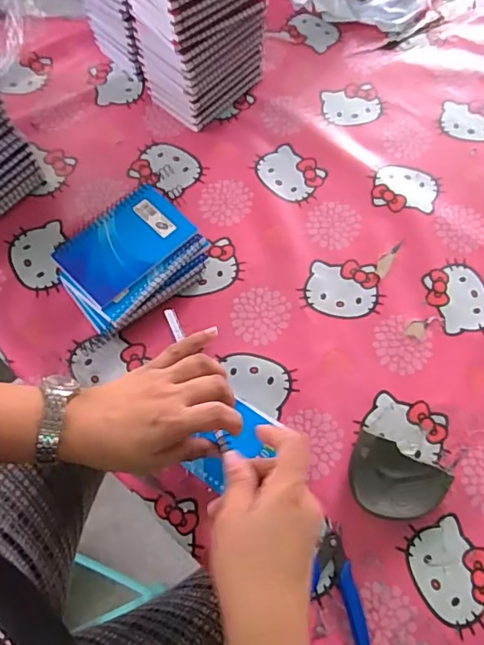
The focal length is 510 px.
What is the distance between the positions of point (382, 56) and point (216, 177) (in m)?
0.320

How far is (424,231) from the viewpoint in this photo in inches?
23.64

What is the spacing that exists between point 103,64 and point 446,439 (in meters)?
0.632

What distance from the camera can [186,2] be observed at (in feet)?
1.691

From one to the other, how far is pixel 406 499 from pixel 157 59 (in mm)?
549

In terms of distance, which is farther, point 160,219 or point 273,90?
point 273,90

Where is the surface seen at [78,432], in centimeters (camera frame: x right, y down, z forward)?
(-12.1, 8.2, 38.2)

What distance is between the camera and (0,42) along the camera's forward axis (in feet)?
2.045

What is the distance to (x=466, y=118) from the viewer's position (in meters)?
0.672

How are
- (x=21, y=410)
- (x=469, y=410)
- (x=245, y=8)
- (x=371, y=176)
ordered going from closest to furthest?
(x=21, y=410) < (x=469, y=410) < (x=245, y=8) < (x=371, y=176)

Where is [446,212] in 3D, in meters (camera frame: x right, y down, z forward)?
(0.247, -0.133, 0.612)

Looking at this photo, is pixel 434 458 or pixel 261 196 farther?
pixel 261 196

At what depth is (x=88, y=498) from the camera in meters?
0.591

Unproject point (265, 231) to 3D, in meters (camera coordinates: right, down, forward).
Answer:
(0.028, -0.107, 0.596)

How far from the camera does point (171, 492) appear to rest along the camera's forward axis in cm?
47.4

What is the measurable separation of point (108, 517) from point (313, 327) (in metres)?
0.811

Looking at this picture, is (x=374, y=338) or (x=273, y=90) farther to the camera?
(x=273, y=90)

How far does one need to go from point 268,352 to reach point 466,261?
0.256 meters

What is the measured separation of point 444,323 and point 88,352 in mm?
379

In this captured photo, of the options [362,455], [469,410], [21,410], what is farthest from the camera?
[469,410]

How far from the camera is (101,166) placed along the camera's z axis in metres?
0.624

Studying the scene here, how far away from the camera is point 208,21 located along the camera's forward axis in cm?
54.7

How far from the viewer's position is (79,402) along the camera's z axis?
397 mm
